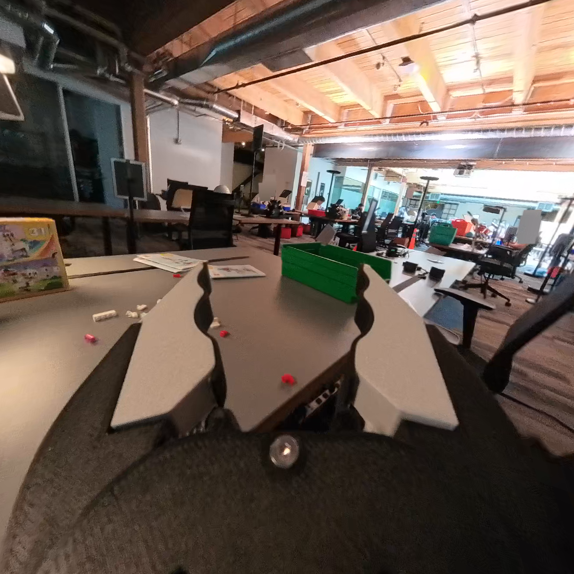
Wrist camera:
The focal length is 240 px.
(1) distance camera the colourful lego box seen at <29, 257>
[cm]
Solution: 44.1 cm
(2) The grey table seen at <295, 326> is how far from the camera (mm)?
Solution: 490 mm
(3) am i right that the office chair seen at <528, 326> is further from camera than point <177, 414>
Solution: yes
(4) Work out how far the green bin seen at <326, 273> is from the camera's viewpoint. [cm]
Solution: 66.4 cm
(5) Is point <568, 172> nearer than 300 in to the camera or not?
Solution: yes
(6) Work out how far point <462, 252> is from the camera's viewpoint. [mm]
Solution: 3431 mm
